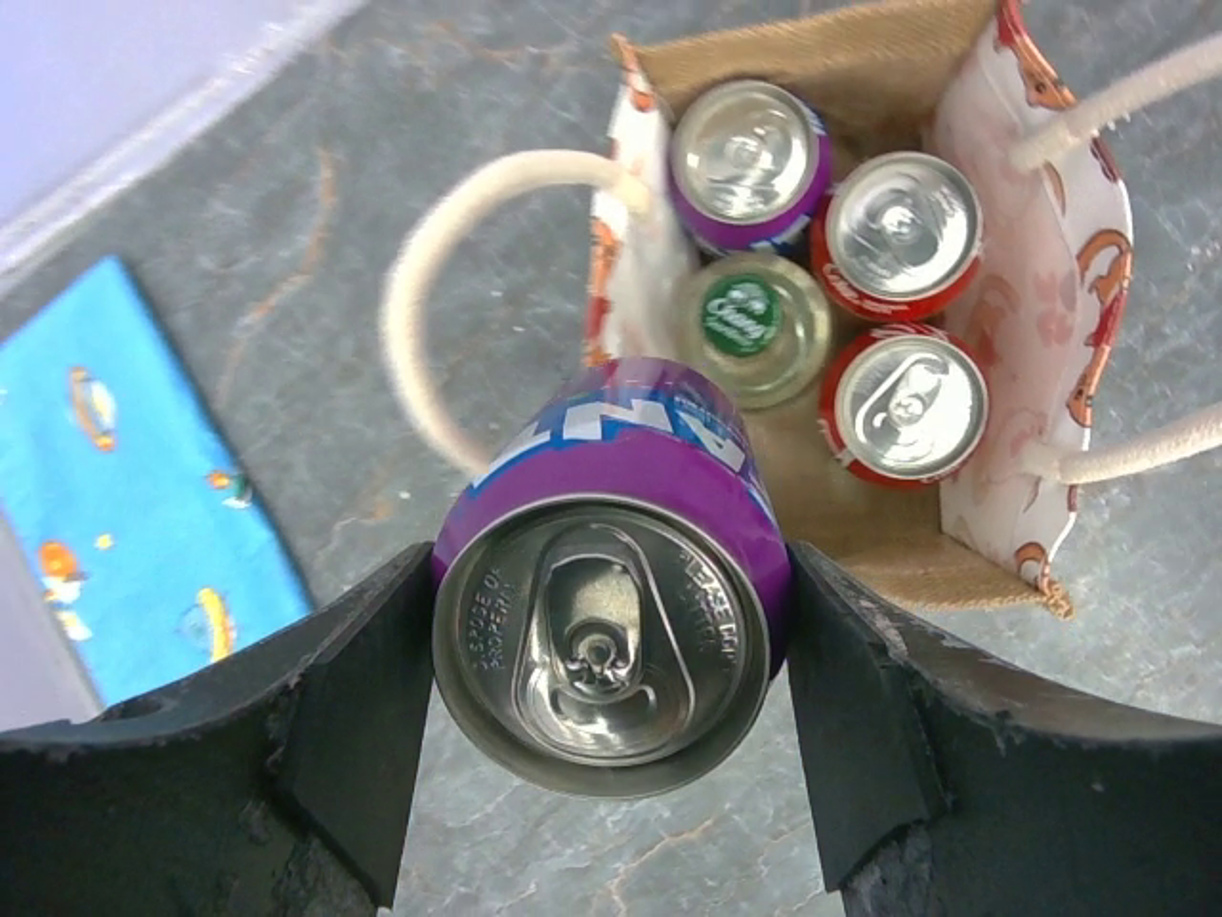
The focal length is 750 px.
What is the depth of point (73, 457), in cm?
49.0
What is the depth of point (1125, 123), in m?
0.354
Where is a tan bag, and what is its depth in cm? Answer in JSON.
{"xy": [948, 77], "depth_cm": 27.3}
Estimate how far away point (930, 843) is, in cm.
7.4
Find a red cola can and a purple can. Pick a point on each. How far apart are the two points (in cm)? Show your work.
Red cola can: pixel (905, 392), depth ≈ 27.6 cm
Purple can: pixel (613, 562), depth ≈ 11.3 cm
Offset across the image ≈ 11.4 cm
Depth offset = 27.6 − 11.3 = 16.3 cm
Distance = √(offset across the image² + depth offset²) = √(11.4² + 16.3²) = 19.9 cm
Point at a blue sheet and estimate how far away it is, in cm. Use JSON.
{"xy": [155, 553], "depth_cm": 48.3}
